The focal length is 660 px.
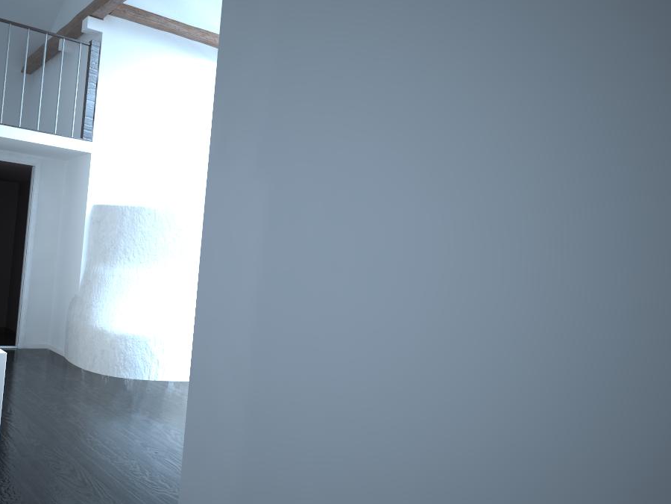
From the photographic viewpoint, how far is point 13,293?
8.88 metres

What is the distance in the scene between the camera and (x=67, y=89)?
301 inches

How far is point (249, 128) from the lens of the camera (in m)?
0.79

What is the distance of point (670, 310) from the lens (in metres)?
0.39

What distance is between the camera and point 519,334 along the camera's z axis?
1.53 feet

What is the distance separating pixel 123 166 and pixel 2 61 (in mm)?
3298

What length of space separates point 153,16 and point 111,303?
118 inches

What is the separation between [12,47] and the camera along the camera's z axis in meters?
8.60

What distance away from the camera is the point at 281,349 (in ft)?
2.29

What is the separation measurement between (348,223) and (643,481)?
0.34m

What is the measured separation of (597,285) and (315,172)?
13.1 inches

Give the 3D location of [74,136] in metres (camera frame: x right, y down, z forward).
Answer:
(-2.86, -1.27, 7.26)

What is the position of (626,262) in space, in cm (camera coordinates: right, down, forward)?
(18, 1, 41)

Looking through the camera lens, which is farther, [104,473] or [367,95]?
[104,473]

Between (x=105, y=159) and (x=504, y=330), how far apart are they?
6.91m

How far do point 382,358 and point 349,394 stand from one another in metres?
0.06

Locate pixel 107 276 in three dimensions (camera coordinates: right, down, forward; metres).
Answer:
(-2.22, 0.24, 6.43)

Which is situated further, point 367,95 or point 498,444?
point 367,95

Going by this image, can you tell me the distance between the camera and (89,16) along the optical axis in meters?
6.75

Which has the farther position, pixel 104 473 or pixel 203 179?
pixel 203 179

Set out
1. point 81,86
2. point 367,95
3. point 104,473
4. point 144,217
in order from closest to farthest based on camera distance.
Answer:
point 367,95, point 104,473, point 144,217, point 81,86

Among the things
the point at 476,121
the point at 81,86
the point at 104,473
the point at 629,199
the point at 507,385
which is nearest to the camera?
the point at 629,199

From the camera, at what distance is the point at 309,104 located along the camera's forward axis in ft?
2.30
